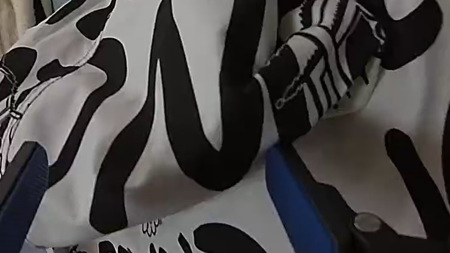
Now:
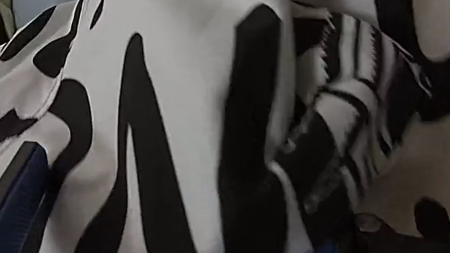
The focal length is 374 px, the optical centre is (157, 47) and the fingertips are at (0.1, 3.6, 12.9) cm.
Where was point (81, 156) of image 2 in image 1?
[115, 90]
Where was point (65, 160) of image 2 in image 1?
[101, 93]
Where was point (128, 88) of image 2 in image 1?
[159, 34]
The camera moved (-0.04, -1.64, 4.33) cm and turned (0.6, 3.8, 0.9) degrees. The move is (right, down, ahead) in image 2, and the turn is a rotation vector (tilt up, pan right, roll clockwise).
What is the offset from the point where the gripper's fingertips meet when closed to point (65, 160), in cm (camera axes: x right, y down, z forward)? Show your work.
Match in image 1: (101, 93)
Lens distortion: too large to triangulate
Depth by eye ≈ 11.6 cm
Right of the camera ≈ -3.0 cm
Down from the camera ≈ 3.7 cm
Offset = (right, down, depth) − fingertips = (-3.0, 3.7, 11.6) − (0.1, 3.6, 12.9) = (-3.1, 0.1, -1.3) cm
Would the fingertips close on that exact spot? maybe
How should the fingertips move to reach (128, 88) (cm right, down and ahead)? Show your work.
Match in image 1: (159, 34)
Lens distortion: small
Without the rotation = (159, 34) rotated by (-0.6, -3.8, -0.9) degrees = (134, 38)
Parallax in y = 38 − 88 = -50 px
Pixels from centre = 38 − 47 = -9 px
Depth = (focal length × move down − pixels from centre × move ahead) / parallax = (374 × (-1.64) − (-9) × 4.33) / (-50) = (-613.36 − (-38.97)) / (-50) = -574.39 / (-50) = 11.5 cm
Right of the camera = (x − centre x) × depth / focal length = (128 − 157) × 11.5 / 374 = -0.9 cm
Down from the camera = (y − centre y) × depth / focal length = (88 − 47) × 11.5 / 374 = 1.3 cm
Offset = (right, down, depth) − fingertips = (-0.9, 1.3, 11.5) − (0.1, 3.6, 12.9) = (-1.0, -2.3, -1.4) cm
Would the fingertips close on that exact spot? no
